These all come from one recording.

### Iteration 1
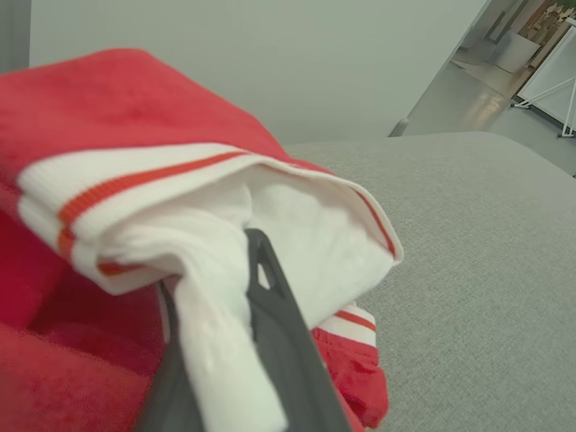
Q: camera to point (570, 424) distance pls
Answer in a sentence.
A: The photo places point (570, 424) at a depth of 0.234m.

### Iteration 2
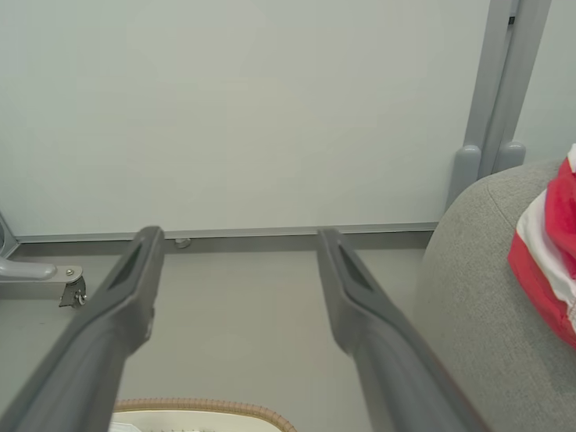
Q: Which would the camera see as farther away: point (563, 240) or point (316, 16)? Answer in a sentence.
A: Comparing point (563, 240) with point (316, 16), the object at greater depth is point (316, 16).
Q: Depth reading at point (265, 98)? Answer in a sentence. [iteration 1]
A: Point (265, 98) is at a depth of 0.639m.
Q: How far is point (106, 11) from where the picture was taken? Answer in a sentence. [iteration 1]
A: The camera sees point (106, 11) at a depth of 0.386m.
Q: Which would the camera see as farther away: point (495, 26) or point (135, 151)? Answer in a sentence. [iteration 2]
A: From the camera's viewpoint, the farther of point (495, 26) and point (135, 151) is point (135, 151).
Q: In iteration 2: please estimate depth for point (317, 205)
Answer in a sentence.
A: Point (317, 205) is at a depth of 0.705m.
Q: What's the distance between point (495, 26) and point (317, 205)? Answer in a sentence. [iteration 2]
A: Between point (495, 26) and point (317, 205), the distance is 0.364m.
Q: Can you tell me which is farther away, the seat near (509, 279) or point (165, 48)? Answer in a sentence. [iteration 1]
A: Between the seat near (509, 279) and point (165, 48), the object deeper in the scene is point (165, 48).
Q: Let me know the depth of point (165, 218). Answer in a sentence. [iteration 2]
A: Seen from the camera, point (165, 218) lies at a depth of 0.721m.
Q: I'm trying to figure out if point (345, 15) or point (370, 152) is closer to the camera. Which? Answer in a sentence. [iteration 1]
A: Of point (370, 152) and point (345, 15), the one nearer the lens is point (370, 152).
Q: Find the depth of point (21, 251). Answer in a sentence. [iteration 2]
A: Point (21, 251) is at a depth of 0.779m.
